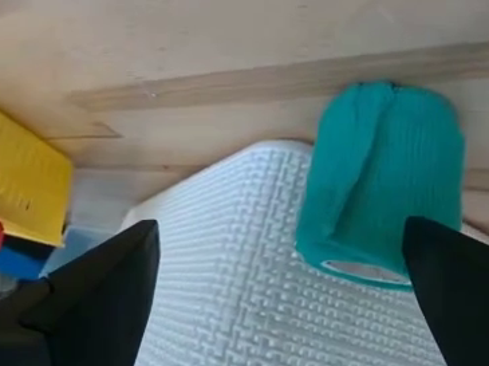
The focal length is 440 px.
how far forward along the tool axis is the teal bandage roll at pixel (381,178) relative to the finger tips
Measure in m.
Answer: 0.019 m
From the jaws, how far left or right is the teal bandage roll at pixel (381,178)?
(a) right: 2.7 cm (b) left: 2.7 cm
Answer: a
